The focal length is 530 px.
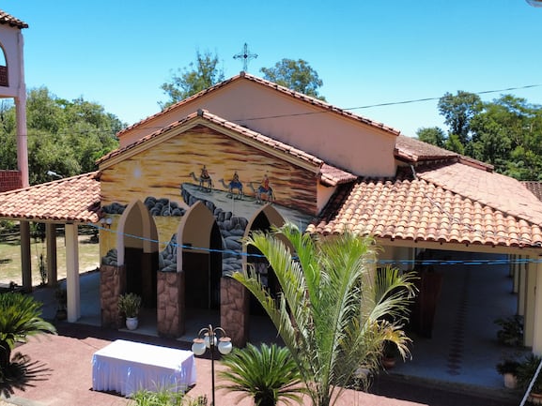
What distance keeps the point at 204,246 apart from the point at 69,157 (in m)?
23.3

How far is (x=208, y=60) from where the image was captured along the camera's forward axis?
5136cm

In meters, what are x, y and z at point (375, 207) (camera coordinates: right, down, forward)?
(2.65, 0.12, 13.57)

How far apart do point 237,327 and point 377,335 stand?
6.23 metres

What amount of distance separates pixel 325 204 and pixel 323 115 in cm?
355

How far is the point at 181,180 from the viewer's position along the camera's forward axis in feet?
47.7

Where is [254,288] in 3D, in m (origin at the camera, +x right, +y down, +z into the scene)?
(-0.29, 1.46, 9.02)

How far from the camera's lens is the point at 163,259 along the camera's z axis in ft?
49.3

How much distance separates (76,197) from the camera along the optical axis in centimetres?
1713

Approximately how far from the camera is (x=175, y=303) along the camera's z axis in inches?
593

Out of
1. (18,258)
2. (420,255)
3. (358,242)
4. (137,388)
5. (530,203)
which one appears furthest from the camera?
(18,258)

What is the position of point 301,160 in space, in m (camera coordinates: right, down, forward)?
(0.74, -1.06, 13.20)

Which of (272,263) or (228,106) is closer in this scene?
(272,263)

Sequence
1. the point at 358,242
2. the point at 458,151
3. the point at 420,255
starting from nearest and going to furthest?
1. the point at 358,242
2. the point at 420,255
3. the point at 458,151

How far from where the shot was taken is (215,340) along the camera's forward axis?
9.64 meters

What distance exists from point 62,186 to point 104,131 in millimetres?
31901

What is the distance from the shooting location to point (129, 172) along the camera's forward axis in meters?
15.1

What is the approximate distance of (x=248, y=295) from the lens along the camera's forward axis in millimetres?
14627

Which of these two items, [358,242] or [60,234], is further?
[60,234]

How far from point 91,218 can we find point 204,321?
4902 millimetres

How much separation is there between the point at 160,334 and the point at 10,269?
52.4 feet

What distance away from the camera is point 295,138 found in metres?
16.9

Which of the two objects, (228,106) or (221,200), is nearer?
(221,200)
